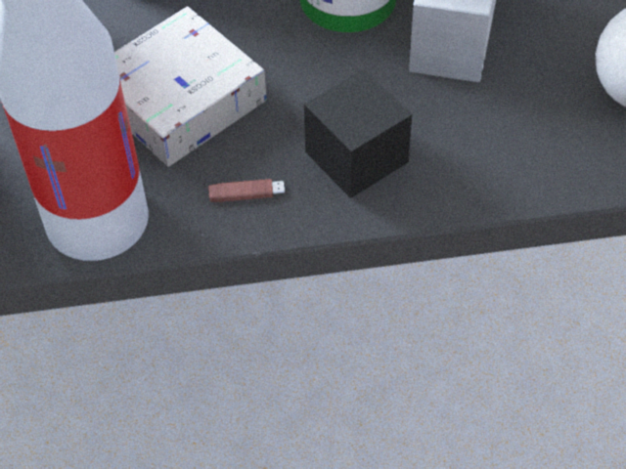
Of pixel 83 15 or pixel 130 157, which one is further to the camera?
pixel 130 157

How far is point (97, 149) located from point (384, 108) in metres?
0.171

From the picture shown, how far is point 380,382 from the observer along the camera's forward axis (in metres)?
1.542

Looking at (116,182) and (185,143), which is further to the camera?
(185,143)

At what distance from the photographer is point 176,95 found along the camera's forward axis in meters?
0.726

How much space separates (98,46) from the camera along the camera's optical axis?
1.918 ft

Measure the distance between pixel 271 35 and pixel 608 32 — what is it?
0.215 m

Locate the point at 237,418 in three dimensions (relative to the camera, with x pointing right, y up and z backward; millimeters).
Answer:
(-94, -229, -1517)

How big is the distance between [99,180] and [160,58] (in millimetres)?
133

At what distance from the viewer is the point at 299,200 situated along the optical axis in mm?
715

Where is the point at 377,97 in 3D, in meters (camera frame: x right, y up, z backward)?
(0.037, 0.079, -0.702)

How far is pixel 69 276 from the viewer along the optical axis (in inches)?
27.05

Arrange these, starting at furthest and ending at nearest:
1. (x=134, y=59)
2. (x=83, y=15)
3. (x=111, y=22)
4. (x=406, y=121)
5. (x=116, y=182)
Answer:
(x=111, y=22), (x=134, y=59), (x=406, y=121), (x=116, y=182), (x=83, y=15)

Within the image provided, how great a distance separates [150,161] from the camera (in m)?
0.734

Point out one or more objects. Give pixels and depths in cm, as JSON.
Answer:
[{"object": "plug", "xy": [245, 190], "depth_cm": 71.3}, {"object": "block", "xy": [357, 133], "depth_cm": 68.6}]

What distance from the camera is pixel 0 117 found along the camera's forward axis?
0.756m

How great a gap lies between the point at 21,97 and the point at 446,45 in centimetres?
27.9

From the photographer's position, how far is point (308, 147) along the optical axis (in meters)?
0.727
